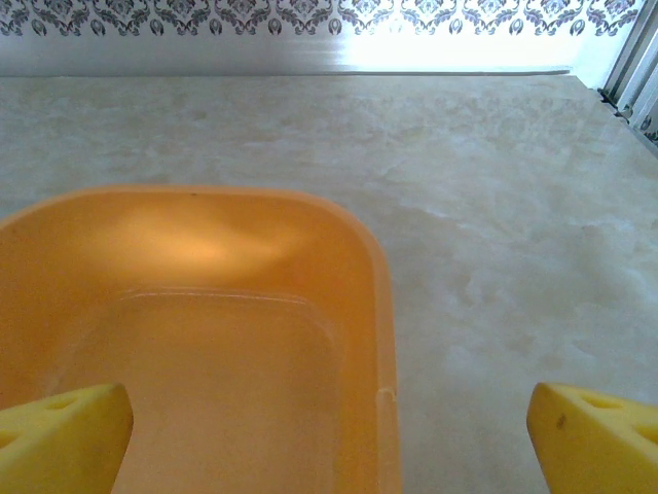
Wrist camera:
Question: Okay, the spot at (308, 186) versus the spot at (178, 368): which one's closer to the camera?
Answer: spot at (178, 368)

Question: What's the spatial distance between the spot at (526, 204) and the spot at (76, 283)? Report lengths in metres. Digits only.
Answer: 0.27

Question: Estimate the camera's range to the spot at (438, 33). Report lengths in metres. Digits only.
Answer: 0.40

